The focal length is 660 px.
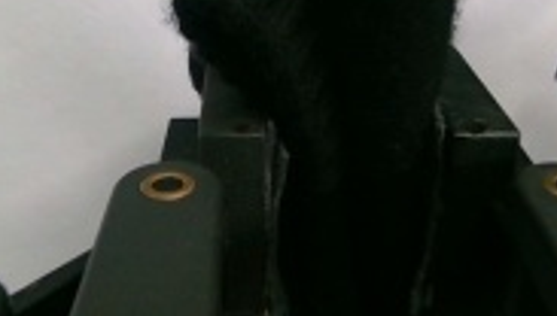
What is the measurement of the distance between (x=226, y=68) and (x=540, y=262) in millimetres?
43

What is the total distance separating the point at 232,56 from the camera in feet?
0.271

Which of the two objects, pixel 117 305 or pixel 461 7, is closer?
pixel 117 305

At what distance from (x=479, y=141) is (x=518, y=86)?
0.196 meters

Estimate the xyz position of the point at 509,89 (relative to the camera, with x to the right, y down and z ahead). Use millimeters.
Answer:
(90, -27, 258)

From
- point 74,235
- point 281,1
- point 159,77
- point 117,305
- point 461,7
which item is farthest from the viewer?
point 461,7

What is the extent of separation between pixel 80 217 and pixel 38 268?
0.57 inches

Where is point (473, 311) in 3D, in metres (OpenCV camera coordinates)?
(0.026, 0.020, 0.092)

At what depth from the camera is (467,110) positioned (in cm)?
8.6

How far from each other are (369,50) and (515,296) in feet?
0.110

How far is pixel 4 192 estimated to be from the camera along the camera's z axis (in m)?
0.140

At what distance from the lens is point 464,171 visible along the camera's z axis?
83 millimetres

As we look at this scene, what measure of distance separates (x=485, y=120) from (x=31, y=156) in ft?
0.336

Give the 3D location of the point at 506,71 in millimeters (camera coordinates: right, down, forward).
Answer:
(90, -35, 262)

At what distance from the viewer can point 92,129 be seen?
0.157 metres

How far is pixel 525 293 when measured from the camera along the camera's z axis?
78 mm

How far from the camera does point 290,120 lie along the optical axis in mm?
84

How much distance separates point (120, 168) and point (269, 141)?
0.270 ft

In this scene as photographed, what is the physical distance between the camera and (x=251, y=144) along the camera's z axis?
0.080 metres

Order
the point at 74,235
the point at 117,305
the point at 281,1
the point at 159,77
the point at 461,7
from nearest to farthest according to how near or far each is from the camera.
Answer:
the point at 117,305, the point at 281,1, the point at 74,235, the point at 159,77, the point at 461,7

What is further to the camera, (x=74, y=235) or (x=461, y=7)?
(x=461, y=7)

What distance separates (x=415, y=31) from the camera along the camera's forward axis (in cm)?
7.8
